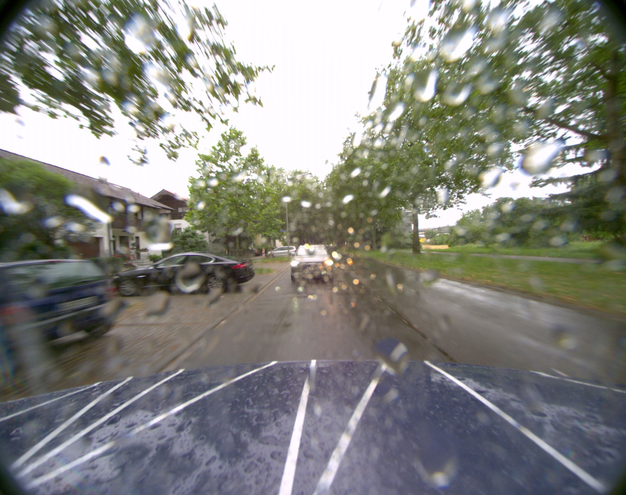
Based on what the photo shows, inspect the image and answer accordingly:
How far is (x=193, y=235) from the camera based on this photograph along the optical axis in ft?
73.7

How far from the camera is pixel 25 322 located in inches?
108

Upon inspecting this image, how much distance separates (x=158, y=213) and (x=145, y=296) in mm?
18640

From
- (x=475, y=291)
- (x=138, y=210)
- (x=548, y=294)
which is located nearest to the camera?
(x=548, y=294)

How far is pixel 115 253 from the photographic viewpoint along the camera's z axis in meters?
17.8

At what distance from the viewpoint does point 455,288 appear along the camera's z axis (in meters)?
8.89

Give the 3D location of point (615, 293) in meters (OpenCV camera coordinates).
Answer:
(7.50, 1.08, 5.47)

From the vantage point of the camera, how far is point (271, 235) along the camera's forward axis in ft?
72.5

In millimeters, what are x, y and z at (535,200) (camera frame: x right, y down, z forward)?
(28383, -6301, 28208)

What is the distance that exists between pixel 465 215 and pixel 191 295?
308ft

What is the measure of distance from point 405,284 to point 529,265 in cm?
678

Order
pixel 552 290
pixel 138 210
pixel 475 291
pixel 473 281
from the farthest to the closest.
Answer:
1. pixel 138 210
2. pixel 473 281
3. pixel 475 291
4. pixel 552 290

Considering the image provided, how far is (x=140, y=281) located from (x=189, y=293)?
1636 mm

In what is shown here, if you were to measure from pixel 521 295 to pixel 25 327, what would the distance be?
10088 mm

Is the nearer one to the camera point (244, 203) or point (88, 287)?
point (88, 287)

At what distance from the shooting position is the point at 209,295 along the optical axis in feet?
24.4

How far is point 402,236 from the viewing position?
58.5 m

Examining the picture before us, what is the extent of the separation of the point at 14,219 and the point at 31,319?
1101cm

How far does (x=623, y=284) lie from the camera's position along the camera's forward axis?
20.1ft

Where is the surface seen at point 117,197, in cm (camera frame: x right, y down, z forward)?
(-1465, -388, 1633)

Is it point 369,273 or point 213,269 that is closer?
point 213,269

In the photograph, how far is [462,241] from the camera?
174 ft

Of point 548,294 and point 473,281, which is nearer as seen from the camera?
point 548,294
